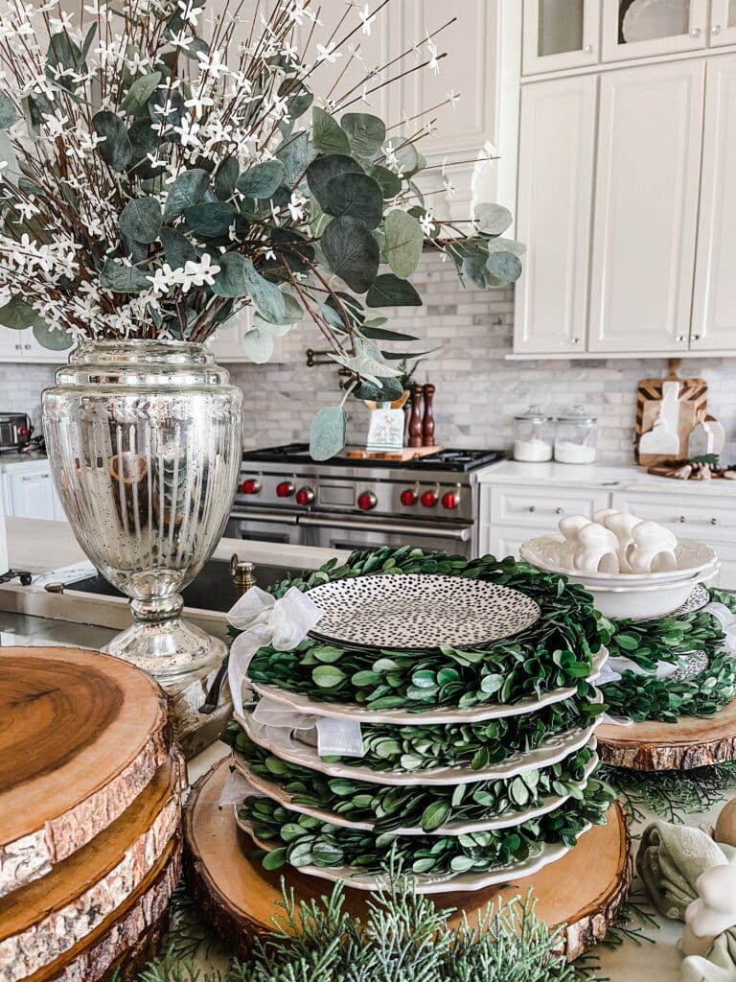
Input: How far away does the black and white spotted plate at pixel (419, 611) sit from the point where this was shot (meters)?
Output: That's 0.912 m.
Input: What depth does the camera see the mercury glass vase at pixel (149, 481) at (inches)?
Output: Maybe 39.4 in.
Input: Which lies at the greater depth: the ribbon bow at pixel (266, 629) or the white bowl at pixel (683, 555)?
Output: Looks like the white bowl.
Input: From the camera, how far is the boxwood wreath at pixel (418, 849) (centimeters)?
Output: Roughly 76.2 cm.
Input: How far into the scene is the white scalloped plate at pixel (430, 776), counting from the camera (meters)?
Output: About 0.749 m from the camera.
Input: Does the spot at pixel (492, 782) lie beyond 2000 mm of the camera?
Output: no
